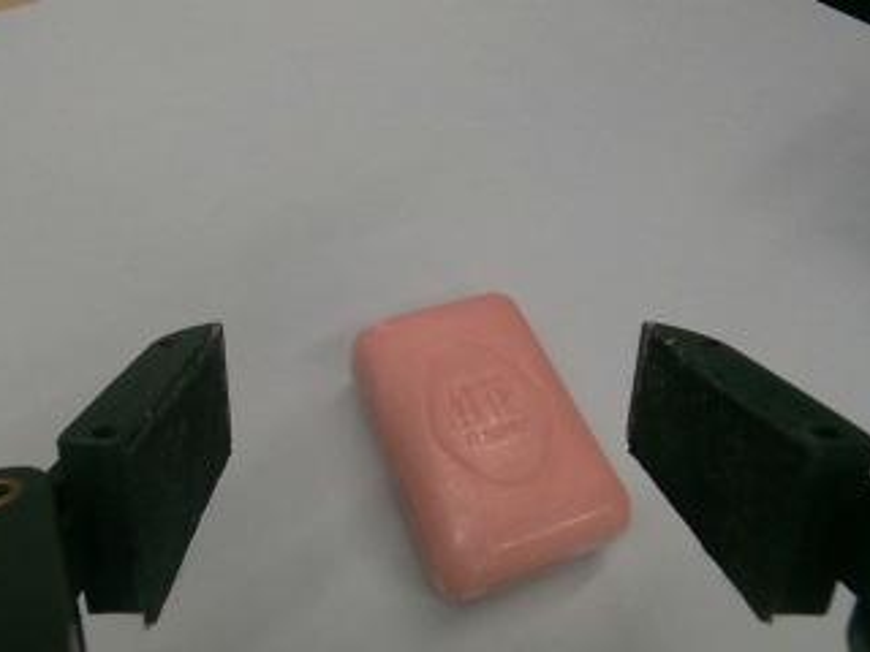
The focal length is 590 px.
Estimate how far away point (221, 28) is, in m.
0.30
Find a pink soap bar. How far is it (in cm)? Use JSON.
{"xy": [512, 493], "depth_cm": 14.7}
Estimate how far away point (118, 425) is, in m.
0.07
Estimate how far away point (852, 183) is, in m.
0.26
